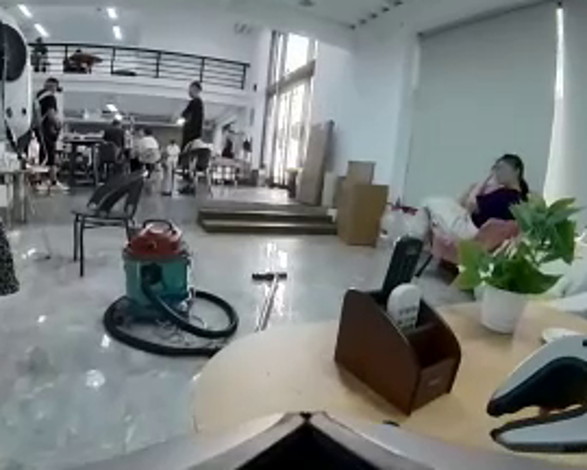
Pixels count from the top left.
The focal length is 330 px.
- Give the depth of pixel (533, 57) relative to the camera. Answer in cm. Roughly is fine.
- Its depth is about 227 cm.
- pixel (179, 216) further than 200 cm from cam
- Yes
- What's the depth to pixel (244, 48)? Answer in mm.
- About 5098 mm.
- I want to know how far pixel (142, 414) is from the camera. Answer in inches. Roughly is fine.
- Approximately 34 in.
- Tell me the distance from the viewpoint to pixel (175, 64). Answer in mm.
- Roughly 4908 mm from the viewpoint.
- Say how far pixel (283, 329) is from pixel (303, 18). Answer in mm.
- Just about 4468 mm.
